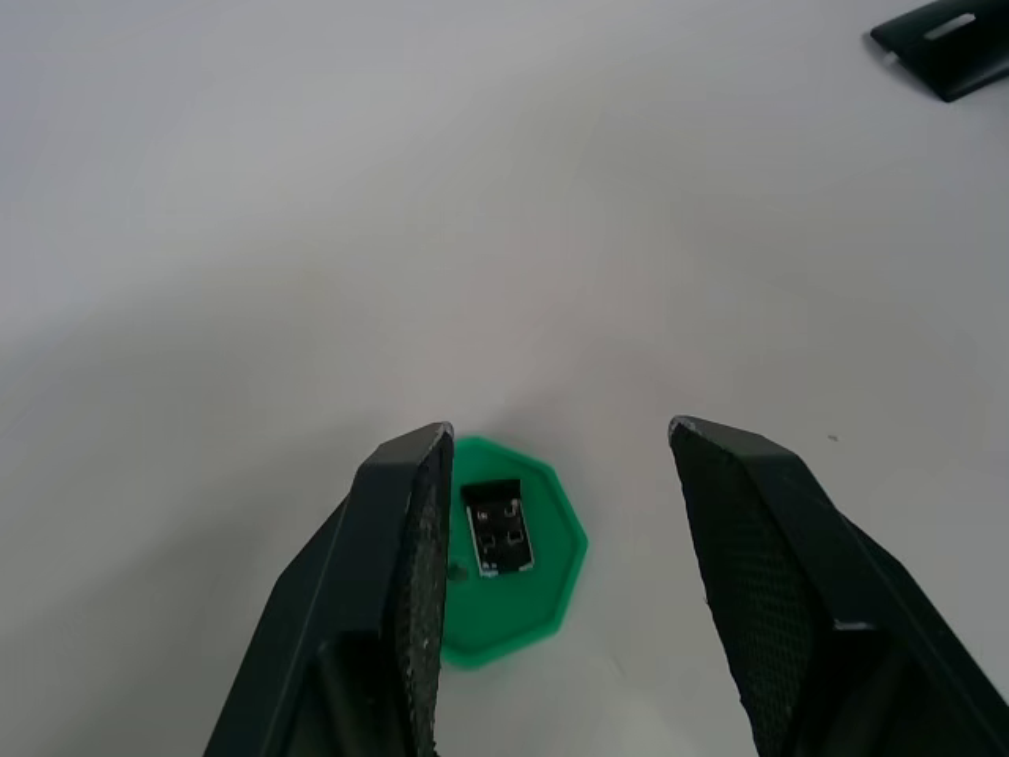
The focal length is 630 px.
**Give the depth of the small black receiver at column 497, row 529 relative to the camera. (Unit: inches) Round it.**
That's 5 inches.

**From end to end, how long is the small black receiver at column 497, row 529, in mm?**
20 millimetres, roughly.

